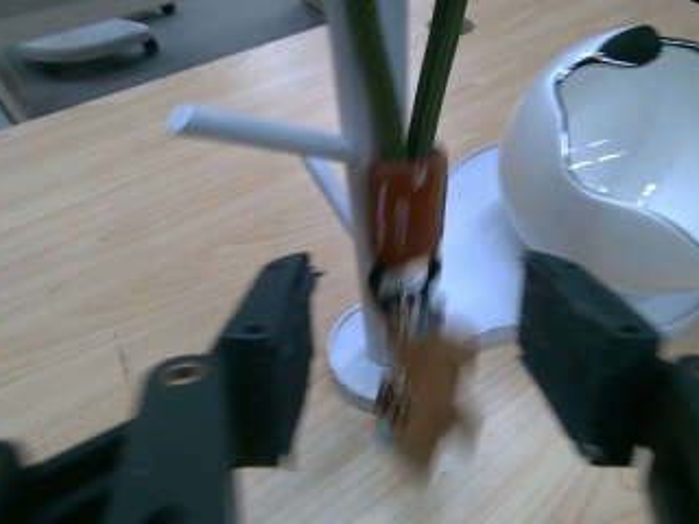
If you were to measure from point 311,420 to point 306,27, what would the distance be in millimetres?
1744

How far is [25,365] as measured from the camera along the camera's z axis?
0.838 ft

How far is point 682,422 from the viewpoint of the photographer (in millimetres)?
61

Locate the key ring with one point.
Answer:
(407,219)

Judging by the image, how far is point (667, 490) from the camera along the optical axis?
64 mm

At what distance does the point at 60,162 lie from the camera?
0.372m

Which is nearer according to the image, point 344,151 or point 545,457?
point 344,151

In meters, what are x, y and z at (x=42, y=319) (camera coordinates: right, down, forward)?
(-0.174, 0.033, 0.275)

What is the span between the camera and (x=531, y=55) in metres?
0.439

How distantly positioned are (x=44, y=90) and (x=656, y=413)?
1863 millimetres

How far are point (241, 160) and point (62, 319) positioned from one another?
0.531 ft

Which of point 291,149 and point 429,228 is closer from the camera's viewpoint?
point 291,149

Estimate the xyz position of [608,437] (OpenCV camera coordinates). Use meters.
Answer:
(0.041, 0.028, 0.074)

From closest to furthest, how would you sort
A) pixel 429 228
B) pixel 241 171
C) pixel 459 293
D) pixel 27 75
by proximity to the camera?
1. pixel 429 228
2. pixel 459 293
3. pixel 241 171
4. pixel 27 75

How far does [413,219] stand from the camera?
141mm

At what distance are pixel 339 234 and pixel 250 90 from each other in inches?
7.89

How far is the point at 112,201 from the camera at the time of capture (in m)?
0.338

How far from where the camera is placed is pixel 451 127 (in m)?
0.372
